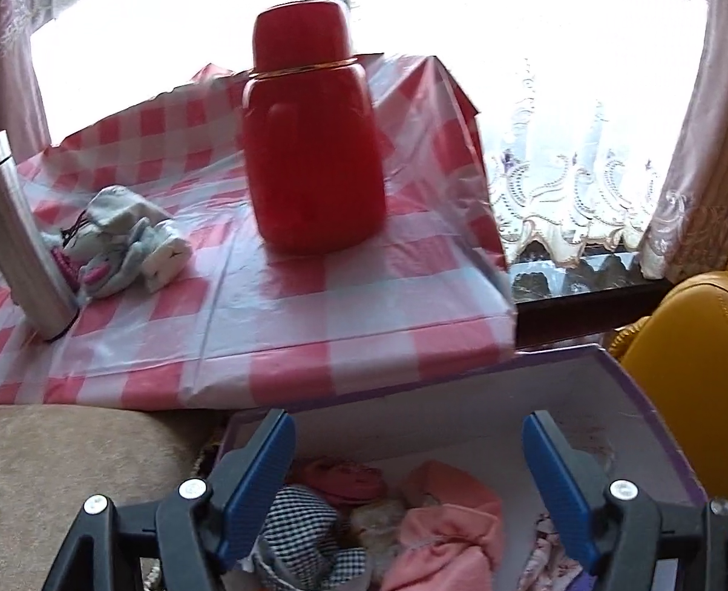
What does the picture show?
A gripper is held over an open box of fabric items, beside a table with a checked cover and a red flask in front of a bright window.
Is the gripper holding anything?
No, it's empty.
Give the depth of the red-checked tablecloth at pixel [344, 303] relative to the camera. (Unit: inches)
roughly 11.3 inches
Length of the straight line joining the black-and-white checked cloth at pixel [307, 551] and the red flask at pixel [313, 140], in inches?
roughly 11.3 inches
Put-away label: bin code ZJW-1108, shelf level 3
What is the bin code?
ZJW-1108
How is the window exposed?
The window is overexposed, with much of it washed out to white.
